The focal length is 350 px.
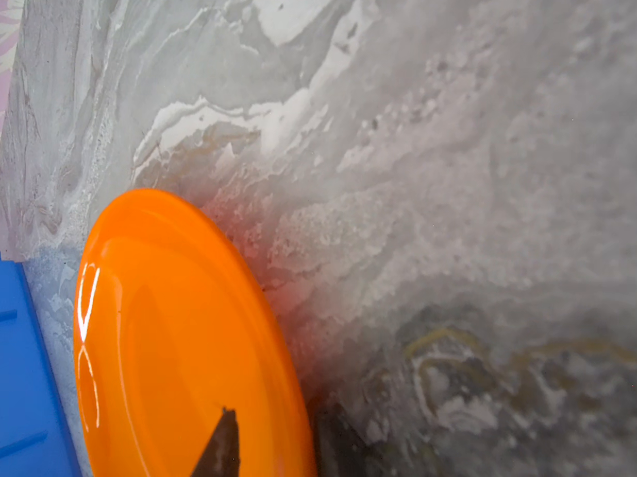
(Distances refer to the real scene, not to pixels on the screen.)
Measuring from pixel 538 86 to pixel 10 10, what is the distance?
403 millimetres

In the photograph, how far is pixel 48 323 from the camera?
0.802 ft

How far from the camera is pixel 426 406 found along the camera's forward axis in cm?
8.3

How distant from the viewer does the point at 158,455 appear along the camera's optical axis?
0.491ft

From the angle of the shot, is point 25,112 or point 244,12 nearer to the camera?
point 244,12

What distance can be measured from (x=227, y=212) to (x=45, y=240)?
8.39 inches

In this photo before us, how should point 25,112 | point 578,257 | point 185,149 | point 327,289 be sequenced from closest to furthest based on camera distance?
point 578,257, point 327,289, point 185,149, point 25,112

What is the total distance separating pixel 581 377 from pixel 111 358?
0.18 meters

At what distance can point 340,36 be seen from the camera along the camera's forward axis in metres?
0.09

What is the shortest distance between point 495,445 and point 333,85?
3.32 inches

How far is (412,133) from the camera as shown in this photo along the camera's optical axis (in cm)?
8.1

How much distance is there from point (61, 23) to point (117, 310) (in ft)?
0.59

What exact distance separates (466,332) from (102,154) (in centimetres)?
18.7

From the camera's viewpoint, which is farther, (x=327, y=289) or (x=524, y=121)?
(x=327, y=289)

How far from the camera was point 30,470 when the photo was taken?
0.656ft

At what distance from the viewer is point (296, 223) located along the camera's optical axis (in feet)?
0.33

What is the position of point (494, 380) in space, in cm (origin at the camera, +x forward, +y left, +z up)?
(7.5, -3.4, -2.7)

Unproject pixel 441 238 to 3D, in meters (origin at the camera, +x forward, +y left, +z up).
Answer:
(0.079, -0.026, 0.000)

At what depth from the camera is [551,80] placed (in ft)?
0.22

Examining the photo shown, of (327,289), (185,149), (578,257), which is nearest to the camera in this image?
(578,257)

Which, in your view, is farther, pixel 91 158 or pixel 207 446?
pixel 91 158

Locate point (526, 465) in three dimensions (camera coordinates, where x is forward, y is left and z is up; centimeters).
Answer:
(7.3, -3.9, -4.1)

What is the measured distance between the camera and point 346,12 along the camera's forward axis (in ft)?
0.29
